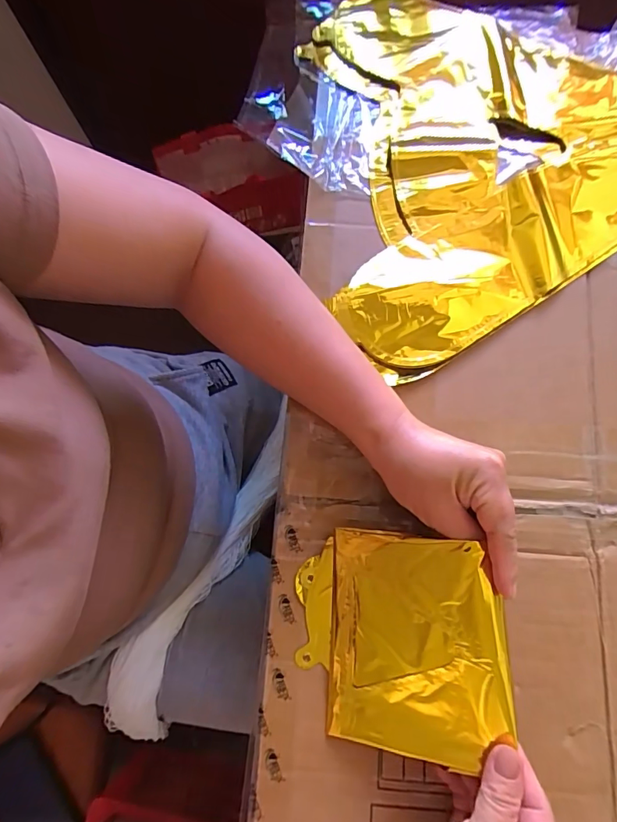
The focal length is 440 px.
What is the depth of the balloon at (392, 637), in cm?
30.6
